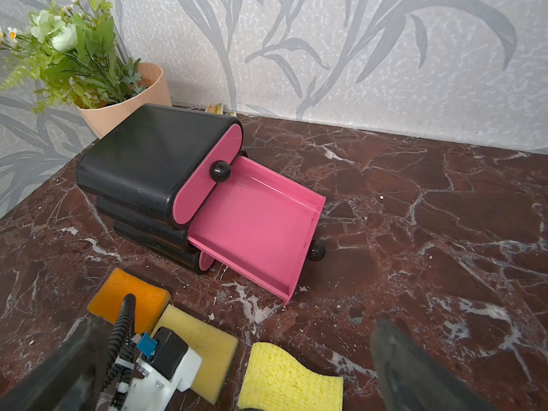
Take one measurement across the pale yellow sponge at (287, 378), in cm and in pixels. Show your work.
Actual size: about 11.1 cm
Edges: (245, 375), (342, 383)
Size in the image = sqrt((342 - 245)^2 + (383 - 375)^2) = 97 px
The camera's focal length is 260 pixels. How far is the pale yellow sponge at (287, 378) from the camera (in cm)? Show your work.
Depth = focal length * actual size / size in the image = 260 * 11.1 / 97 = 29.8 cm
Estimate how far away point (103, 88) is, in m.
0.557
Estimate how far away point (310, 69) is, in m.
0.624
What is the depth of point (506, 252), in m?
0.379
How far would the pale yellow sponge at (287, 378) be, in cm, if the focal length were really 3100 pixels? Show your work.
Depth = focal length * actual size / size in the image = 3100 * 11.1 / 97 = 354.7 cm
